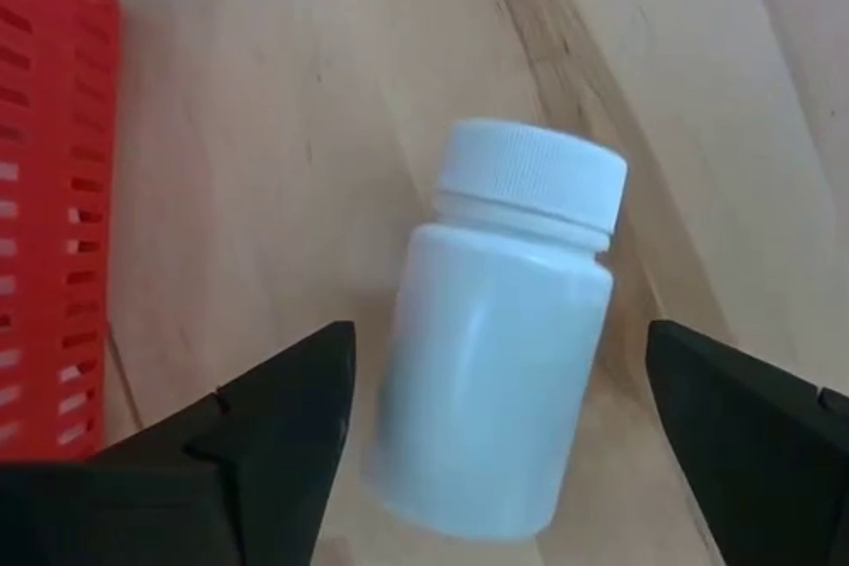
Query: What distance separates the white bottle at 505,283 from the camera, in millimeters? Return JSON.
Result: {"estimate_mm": 94}
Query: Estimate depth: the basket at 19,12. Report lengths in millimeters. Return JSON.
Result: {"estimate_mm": 102}
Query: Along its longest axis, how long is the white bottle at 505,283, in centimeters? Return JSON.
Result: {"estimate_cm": 6.9}
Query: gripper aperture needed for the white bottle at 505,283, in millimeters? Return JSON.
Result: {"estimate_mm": 37}
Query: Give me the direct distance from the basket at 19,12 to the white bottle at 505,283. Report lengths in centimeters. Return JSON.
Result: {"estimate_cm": 10.3}
